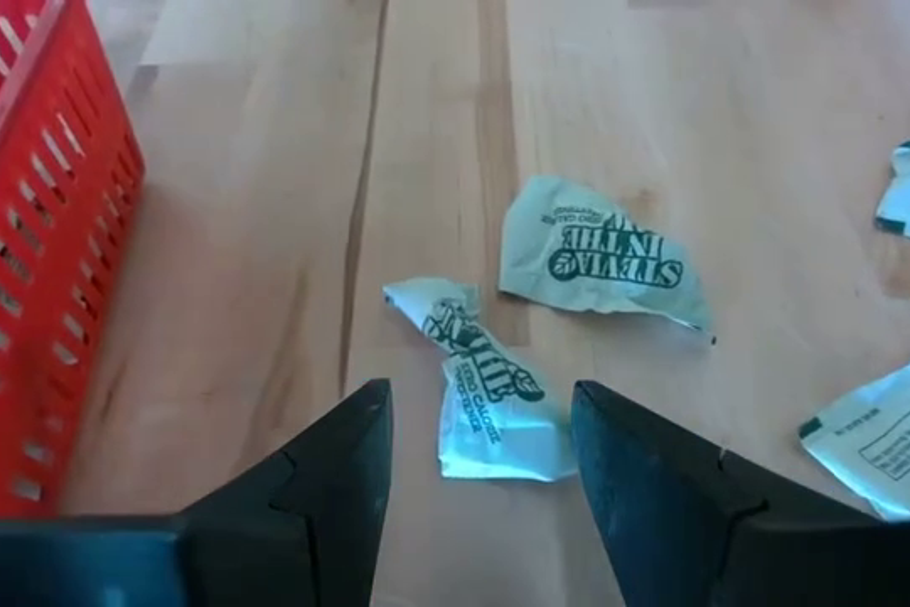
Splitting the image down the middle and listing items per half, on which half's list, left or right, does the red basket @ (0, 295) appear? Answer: left
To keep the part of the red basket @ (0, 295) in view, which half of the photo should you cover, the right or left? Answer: right
